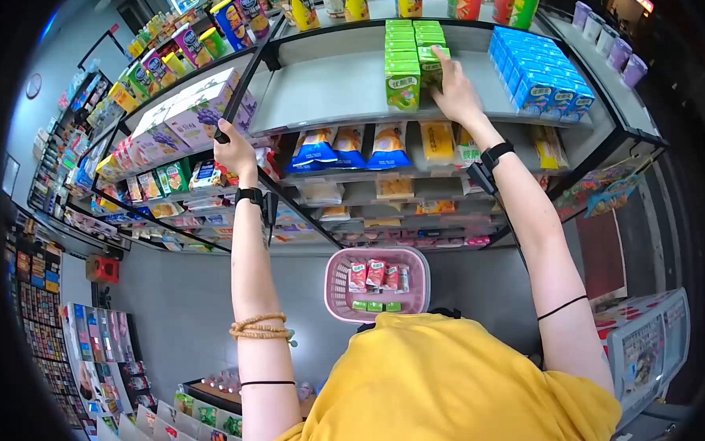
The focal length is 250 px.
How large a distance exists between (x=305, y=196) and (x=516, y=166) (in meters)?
0.637

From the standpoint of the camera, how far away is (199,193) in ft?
2.395

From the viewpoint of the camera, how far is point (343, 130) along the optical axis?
23.87 inches

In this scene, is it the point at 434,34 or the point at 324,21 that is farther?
the point at 324,21

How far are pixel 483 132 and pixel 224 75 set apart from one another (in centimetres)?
56.3

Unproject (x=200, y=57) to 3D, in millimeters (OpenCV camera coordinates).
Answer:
(-541, -542, 577)

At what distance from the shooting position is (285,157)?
69.3cm

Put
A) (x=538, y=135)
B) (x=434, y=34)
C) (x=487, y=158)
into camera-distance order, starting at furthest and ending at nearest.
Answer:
(x=538, y=135), (x=434, y=34), (x=487, y=158)

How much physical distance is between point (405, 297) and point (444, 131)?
30.79 inches

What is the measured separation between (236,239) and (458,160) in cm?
54.3

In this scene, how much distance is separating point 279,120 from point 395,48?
317 millimetres

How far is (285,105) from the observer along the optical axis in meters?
0.564

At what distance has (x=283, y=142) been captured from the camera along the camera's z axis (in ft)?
2.260

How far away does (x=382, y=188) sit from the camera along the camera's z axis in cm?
76.5

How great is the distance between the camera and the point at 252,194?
43.4 cm

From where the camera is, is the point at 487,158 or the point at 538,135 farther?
the point at 538,135

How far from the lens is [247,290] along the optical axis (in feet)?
1.102

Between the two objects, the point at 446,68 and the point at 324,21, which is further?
the point at 324,21

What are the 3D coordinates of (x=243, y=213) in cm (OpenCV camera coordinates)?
(-19.5, -1.0, 40.6)

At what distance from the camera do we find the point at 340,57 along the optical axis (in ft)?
1.907

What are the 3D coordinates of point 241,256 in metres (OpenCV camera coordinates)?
(-0.177, 0.058, 0.360)

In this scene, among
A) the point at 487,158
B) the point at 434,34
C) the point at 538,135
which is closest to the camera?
the point at 487,158

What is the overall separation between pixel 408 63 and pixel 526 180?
11.68 inches
